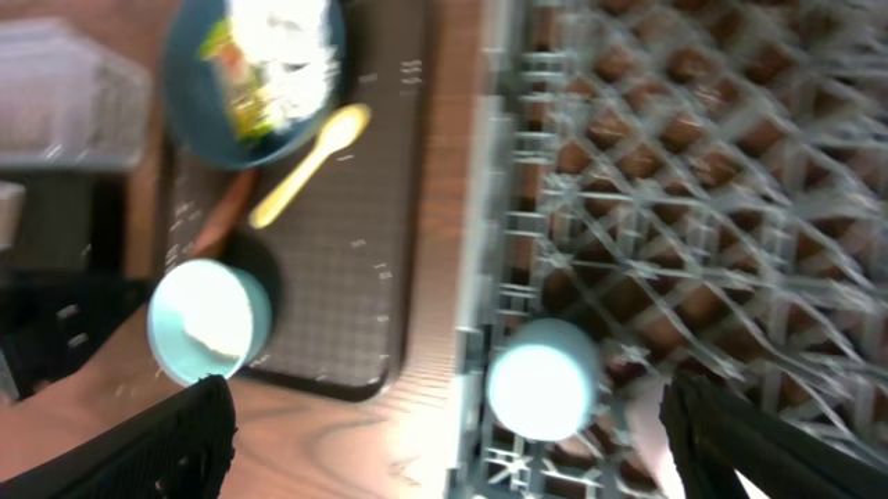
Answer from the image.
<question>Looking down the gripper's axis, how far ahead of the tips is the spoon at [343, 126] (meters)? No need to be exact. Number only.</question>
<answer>0.37</answer>
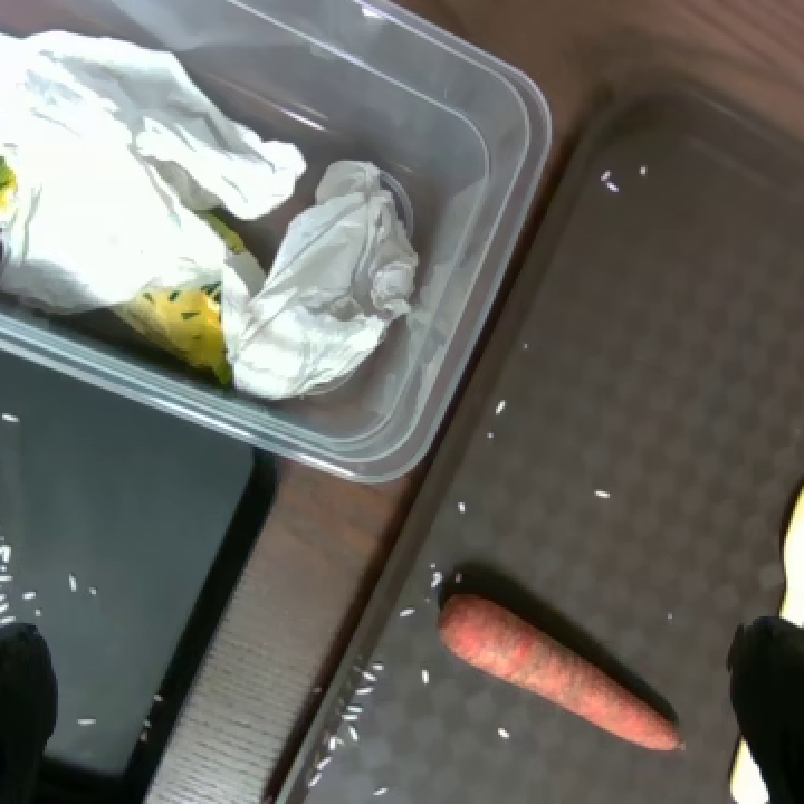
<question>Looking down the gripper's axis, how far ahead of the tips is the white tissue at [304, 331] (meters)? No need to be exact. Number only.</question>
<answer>0.17</answer>
